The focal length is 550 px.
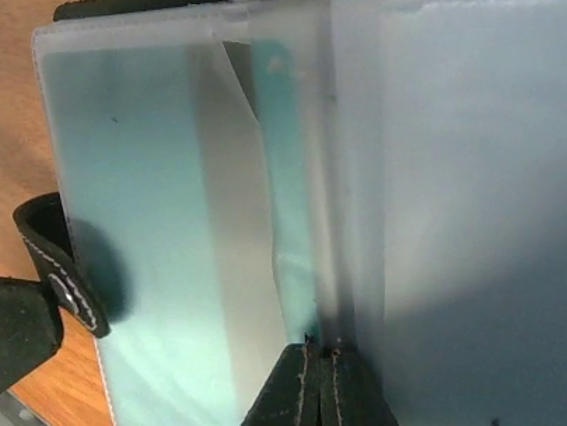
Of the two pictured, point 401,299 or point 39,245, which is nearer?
point 401,299

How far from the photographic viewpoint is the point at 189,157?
9.2 centimetres

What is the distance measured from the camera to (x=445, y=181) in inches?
2.63

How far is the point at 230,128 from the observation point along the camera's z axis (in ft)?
0.281

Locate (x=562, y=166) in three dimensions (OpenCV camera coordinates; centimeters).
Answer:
(3.1, -0.5, 5.8)

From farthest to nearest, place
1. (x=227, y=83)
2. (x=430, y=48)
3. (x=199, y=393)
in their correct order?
(x=199, y=393) → (x=227, y=83) → (x=430, y=48)

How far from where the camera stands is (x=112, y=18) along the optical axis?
9.3cm

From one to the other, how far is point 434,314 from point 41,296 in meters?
0.090

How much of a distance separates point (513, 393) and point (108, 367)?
0.289 feet

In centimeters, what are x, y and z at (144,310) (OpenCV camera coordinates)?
(-2.7, 1.9, 11.2)

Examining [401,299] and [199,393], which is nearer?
[401,299]

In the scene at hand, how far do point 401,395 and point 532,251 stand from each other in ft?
0.104

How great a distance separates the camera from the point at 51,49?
0.333 feet

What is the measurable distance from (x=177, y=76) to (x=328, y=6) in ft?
0.096

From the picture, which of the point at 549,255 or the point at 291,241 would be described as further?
the point at 291,241

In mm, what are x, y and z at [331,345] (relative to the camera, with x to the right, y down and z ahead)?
(8, 21, 89)

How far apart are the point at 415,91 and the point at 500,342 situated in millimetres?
34

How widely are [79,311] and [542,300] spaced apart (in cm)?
9.1

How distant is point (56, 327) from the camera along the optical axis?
0.127 metres

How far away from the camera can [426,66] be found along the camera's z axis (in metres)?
0.063

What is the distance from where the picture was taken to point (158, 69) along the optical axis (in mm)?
89

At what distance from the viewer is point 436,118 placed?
6.5cm

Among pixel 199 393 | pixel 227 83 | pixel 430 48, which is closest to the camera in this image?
pixel 430 48
